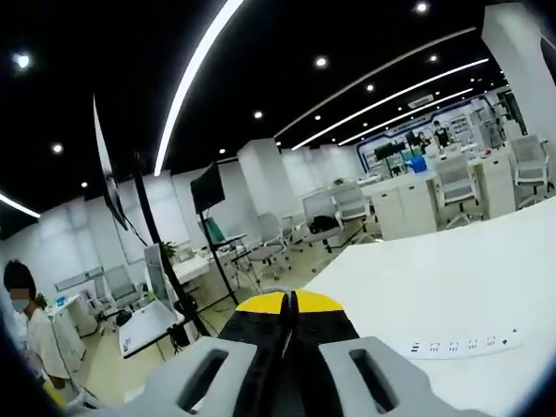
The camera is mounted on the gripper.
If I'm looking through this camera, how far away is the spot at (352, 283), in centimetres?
62.8 cm
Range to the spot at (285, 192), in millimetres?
4479 mm
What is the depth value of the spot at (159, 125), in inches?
105.8 in
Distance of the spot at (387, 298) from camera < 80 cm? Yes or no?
yes
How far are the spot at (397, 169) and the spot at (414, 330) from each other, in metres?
5.407 m
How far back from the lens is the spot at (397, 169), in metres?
4.626 m
